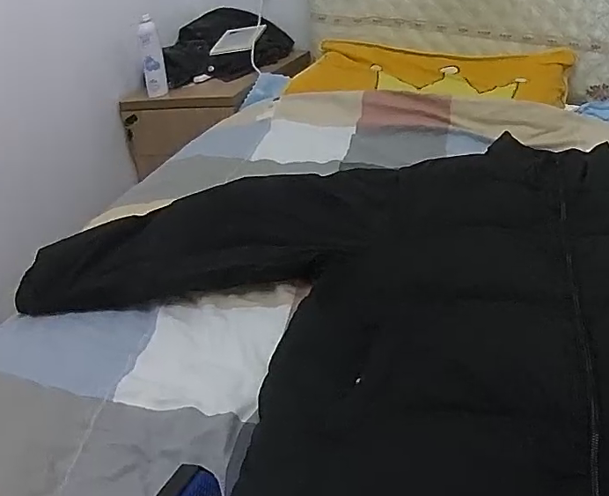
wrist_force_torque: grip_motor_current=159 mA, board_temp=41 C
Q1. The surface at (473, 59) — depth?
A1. 117.2 cm

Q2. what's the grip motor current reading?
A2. The grip motor current is 159 mA.

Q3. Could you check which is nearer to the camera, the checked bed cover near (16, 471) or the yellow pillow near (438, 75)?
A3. The checked bed cover

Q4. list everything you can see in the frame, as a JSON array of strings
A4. ["black jacket", "checked bed cover", "yellow pillow with crown design", "cream headboard", "wooden nightstand", "spray bottle", "black bundle", "flat white object", "white cable"]

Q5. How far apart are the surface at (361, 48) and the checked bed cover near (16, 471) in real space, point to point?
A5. 116.3 cm

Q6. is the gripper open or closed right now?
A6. Can't tell, not enough of the gripper is visible in this view.

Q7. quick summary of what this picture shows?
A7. A black jacket is spread out on a bed with a patchwork-style checked cover, with a pillow, a headboard and a cluttered nightstand behind it.

